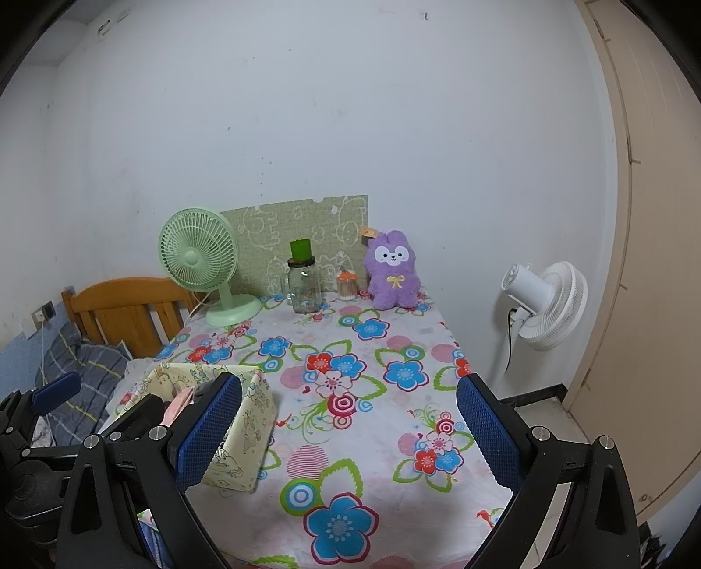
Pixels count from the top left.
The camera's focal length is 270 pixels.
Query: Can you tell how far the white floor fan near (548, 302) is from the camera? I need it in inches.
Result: 24.6 in
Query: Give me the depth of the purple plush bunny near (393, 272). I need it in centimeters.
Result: 67.8 cm
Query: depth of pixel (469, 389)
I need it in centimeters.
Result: 9.8 cm
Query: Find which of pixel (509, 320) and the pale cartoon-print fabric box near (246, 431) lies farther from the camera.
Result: Pixel (509, 320)
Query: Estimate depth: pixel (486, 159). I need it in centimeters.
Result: 65.2 cm
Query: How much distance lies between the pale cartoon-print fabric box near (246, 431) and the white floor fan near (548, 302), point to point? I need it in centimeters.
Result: 79.5 cm
